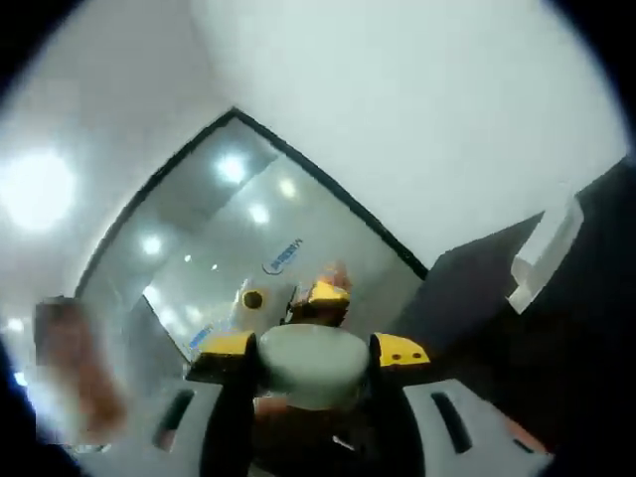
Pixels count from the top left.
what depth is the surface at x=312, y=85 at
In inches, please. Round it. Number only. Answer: 25
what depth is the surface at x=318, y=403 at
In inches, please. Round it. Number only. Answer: 3
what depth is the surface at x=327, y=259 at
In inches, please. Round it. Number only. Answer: 41
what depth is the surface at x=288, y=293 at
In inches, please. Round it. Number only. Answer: 10
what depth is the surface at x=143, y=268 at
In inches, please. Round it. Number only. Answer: 37
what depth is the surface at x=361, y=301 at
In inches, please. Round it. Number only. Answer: 39
